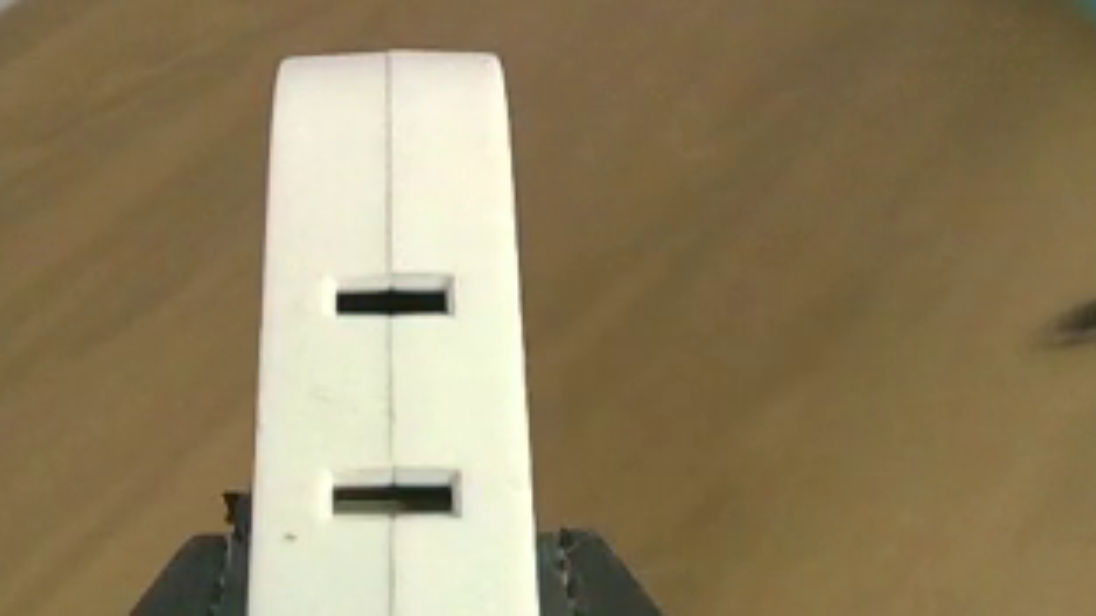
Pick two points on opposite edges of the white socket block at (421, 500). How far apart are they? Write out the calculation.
True size: about 1.6 cm
Edges: (250, 500), (530, 500)
Size in pixels = 530 - 250 = 280 px
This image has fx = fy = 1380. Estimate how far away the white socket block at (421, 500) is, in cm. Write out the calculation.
Depth = focal length * true size / size in pixels = 1380 * 1.6 / 280 = 7.9 cm
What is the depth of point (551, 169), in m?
0.44
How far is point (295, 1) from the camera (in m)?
0.50
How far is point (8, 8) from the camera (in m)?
0.49
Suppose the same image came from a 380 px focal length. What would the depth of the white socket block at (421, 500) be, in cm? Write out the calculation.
Depth = focal length * true size / size in pixels = 380 * 1.6 / 280 = 2.2 cm
